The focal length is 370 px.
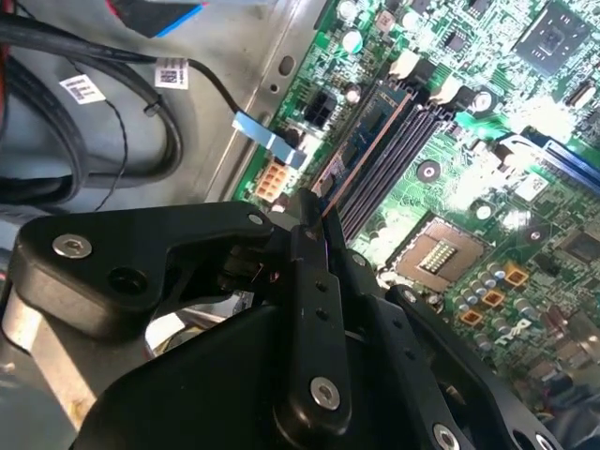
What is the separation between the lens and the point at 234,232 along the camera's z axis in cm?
10.0

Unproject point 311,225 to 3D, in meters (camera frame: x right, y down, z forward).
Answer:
(0.004, 0.000, 0.130)

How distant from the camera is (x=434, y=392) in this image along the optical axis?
0.241ft

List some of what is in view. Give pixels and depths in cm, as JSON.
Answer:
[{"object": "ram", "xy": [363, 140], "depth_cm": 15.1}]

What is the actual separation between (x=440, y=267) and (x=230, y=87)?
15.1 centimetres

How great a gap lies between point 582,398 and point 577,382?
24 mm

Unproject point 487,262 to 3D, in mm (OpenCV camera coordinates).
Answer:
(108, 22, 211)

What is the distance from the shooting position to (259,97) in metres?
0.179

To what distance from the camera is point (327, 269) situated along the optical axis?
0.118m

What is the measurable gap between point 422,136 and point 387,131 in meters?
0.016

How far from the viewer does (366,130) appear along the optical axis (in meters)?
0.153

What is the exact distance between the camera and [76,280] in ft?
0.207

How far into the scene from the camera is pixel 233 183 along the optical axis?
0.652 feet

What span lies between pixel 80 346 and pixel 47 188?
0.152 metres

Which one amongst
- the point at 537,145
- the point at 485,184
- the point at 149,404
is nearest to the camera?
the point at 149,404

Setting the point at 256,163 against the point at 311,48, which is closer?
the point at 311,48

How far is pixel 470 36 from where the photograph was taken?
153 mm

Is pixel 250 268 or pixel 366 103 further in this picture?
pixel 366 103
